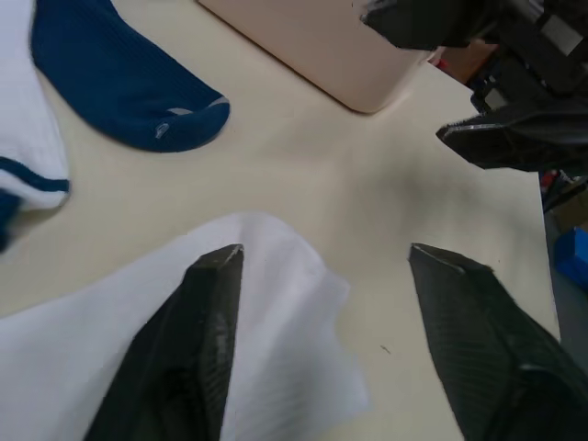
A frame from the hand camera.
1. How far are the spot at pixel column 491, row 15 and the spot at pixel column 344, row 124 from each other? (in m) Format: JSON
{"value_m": 0.146}
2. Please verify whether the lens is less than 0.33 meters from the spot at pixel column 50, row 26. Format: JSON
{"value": true}
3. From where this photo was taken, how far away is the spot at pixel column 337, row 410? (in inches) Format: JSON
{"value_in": 5.1}
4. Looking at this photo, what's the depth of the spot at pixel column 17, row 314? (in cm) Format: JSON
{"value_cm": 11.3}
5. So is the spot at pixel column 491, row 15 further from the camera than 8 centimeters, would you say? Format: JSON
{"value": true}
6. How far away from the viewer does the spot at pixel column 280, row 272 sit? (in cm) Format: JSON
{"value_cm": 16.4}
